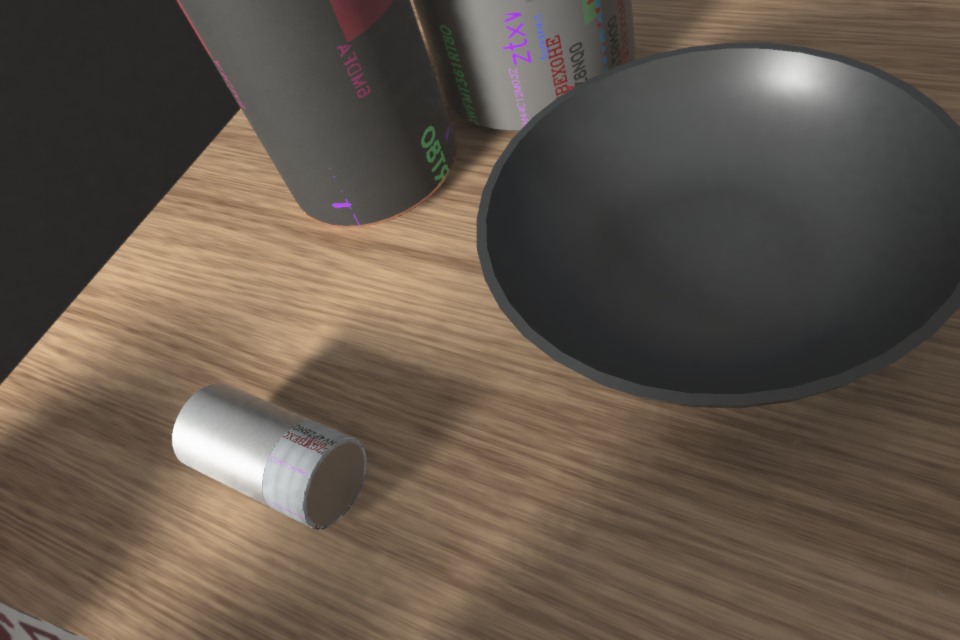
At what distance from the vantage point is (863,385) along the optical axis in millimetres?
205

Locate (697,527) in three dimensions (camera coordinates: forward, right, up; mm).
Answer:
(193, 54, -52)

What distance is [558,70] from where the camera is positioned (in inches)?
10.55

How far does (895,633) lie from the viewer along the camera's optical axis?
170 mm

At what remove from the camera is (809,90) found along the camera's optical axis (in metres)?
0.242

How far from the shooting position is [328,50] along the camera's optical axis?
22.5 cm

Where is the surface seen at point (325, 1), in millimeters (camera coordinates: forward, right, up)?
(215, -43, 88)

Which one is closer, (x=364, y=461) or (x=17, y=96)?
(x=364, y=461)

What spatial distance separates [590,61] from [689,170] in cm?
5.3

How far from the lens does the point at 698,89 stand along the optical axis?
0.841 feet

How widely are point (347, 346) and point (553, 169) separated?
8.9cm

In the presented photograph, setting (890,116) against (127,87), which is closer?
(890,116)

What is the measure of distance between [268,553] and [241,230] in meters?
0.135

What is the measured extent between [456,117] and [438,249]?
7.0cm

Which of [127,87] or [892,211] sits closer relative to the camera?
[892,211]

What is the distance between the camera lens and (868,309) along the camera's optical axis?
8.12 inches

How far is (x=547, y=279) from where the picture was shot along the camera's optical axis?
0.772ft

